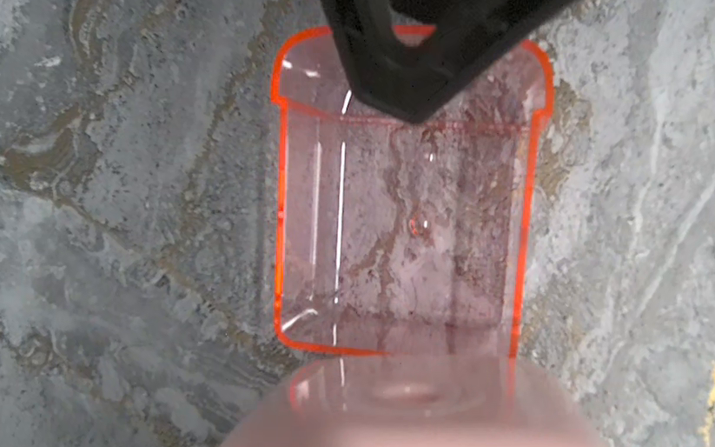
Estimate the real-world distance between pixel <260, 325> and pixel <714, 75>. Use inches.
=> 4.8 inches
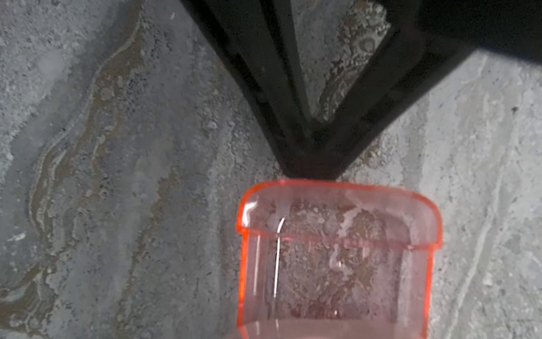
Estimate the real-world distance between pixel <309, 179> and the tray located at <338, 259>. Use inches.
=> 1.1 inches
